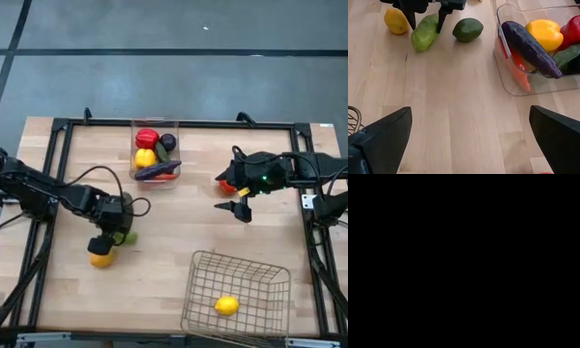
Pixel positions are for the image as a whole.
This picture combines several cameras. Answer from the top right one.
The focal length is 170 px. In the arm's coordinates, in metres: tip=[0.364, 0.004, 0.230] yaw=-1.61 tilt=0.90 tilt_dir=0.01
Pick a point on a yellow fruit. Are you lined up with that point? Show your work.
Yellow fruit: at (396, 20)
Going straight down, the gripper lands at: (464, 163)
Error right in the picture: about -0.161 m
Error up in the picture: about 0.321 m
Picture right, in the arm's axes = (cos(yaw), sin(yaw)) = (cos(-1.61), sin(-1.61)) = (-0.039, -0.999)
Picture up, in the arm's axes = (-sin(yaw), cos(yaw)) = (0.999, -0.039)
Move = error right * picture right + error up * picture up = -0.161 * (-0.039, -0.999) + 0.321 * (0.999, -0.039) = (0.327, 0.148) m
Goal = tip + move = (0.364, 0.004) + (0.327, 0.148) = (0.691, 0.152) m
Distance to move = sqrt(0.327^2 + 0.148^2) = 0.359 m
Lined up (within 0.02 m)? 0.359 >= 0.02, so no
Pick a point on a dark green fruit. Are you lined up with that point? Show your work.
Dark green fruit: at (468, 29)
Going straight down, the gripper lands at: (464, 163)
Error right in the picture: about 0.016 m
Error up in the picture: about 0.281 m
Picture right, in the arm's axes = (cos(yaw), sin(yaw)) = (cos(-1.61), sin(-1.61)) = (-0.039, -0.999)
Picture up, in the arm's axes = (-sin(yaw), cos(yaw)) = (0.999, -0.039)
Move = error right * picture right + error up * picture up = 0.016 * (-0.039, -0.999) + 0.281 * (0.999, -0.039) = (0.280, -0.027) m
Goal = tip + move = (0.364, 0.004) + (0.280, -0.027) = (0.644, -0.023) m
Distance to move = sqrt(0.280^2 + (-0.027)^2) = 0.281 m
Lined up (within 0.02 m)? 0.281 >= 0.02, so no
